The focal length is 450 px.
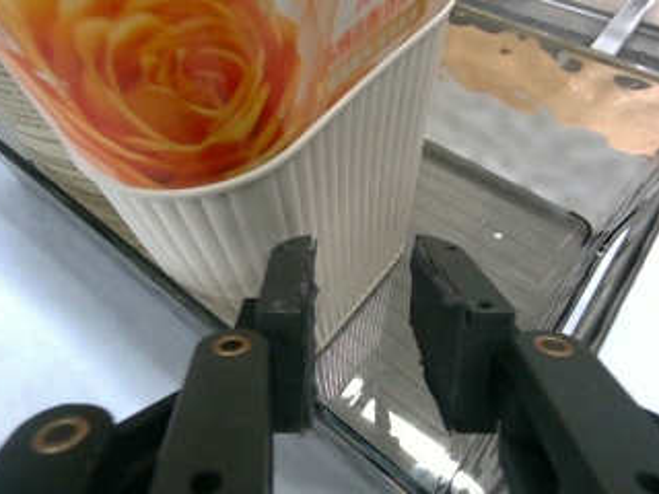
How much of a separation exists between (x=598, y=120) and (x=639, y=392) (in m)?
0.105

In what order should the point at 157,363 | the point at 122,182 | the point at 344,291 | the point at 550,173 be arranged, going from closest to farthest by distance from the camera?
the point at 122,182 < the point at 344,291 < the point at 157,363 < the point at 550,173

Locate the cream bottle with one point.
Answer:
(301,206)

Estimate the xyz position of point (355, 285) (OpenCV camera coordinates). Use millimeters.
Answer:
(10, 14, 168)

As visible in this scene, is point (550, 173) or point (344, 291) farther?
point (550, 173)

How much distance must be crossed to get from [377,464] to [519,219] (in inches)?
6.09

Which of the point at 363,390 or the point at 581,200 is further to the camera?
the point at 581,200

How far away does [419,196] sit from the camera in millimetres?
219

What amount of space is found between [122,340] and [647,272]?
0.747ft

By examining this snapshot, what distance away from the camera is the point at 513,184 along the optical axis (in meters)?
0.220

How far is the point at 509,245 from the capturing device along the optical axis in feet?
0.669

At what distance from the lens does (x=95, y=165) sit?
0.241 feet

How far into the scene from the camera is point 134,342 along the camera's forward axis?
0.187 m

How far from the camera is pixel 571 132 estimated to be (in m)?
0.182

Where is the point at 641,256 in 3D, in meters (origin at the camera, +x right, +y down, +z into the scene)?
(0.080, 0.002, 0.115)

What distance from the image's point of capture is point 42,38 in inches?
2.07

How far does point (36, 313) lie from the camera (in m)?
0.195

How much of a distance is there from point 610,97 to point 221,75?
0.157 meters
